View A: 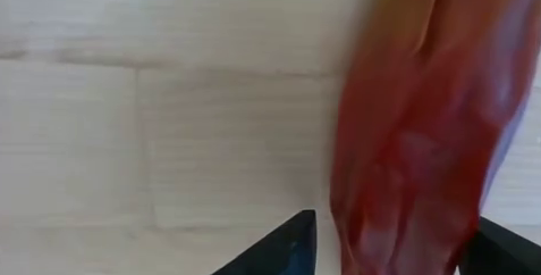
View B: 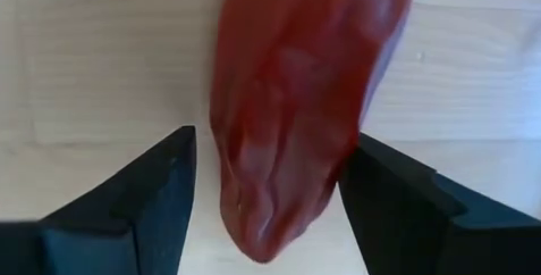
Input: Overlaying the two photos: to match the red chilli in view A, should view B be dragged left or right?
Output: right
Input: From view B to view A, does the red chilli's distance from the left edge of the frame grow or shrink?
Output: grow
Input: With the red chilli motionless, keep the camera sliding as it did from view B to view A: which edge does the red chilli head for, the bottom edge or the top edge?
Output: the bottom edge
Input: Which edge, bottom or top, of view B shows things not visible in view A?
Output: bottom
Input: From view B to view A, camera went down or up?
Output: up
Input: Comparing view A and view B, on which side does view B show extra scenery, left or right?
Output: right
